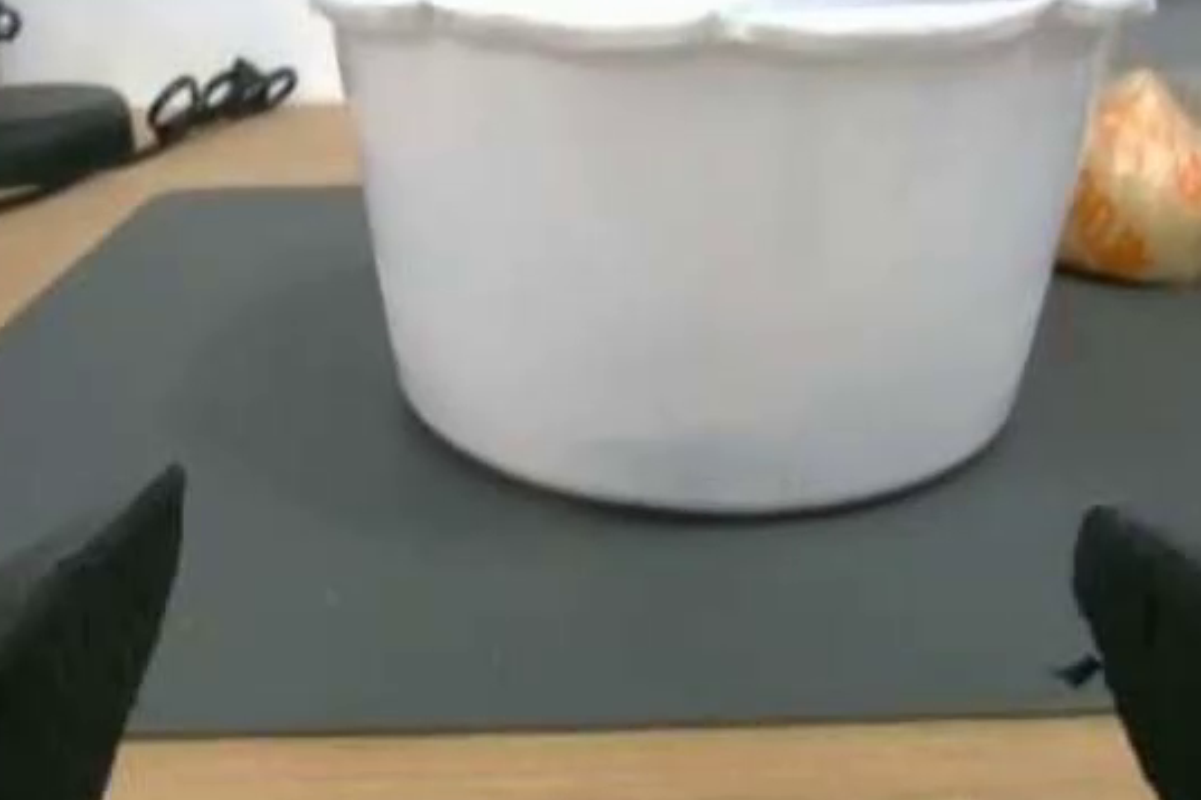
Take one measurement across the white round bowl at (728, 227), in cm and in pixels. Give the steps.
True size ≈ 17.3 cm
Edges: (370, 227), (1061, 227)
Size in pixels = 1061 - 370 = 691 px
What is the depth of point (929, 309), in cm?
24.2
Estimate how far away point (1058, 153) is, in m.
0.25
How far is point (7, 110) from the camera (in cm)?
60.3
